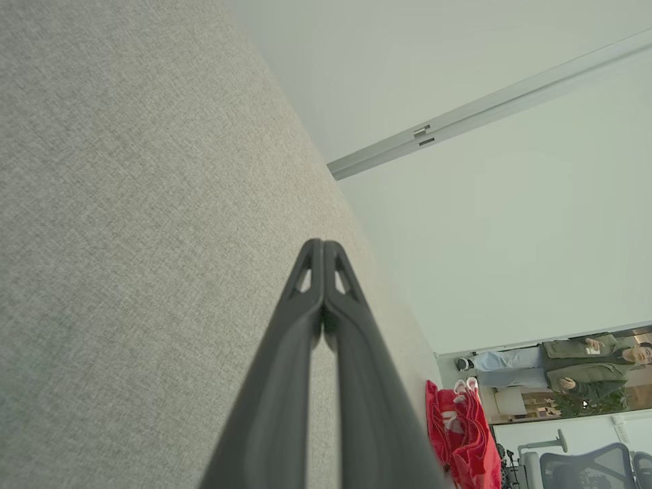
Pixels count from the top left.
Operator: If I'm looking through this camera, how far away is point column 44, row 124?
Robot: approx. 12.3 centimeters
Operator: Let me know the depth of point column 367, row 113.
Robot: approx. 68.1 centimeters
Operator: Give me the depth of point column 168, row 265.
Robot: approx. 15.9 centimeters
Operator: Is it point column 47, row 254 or point column 550, row 174 that's farther from the camera?
Robot: point column 550, row 174
Operator: From the camera, how far is point column 638, row 64?
Robot: approx. 57.9 centimeters
Operator: What is the depth value of point column 426, row 278?
Robot: approx. 101.0 centimeters
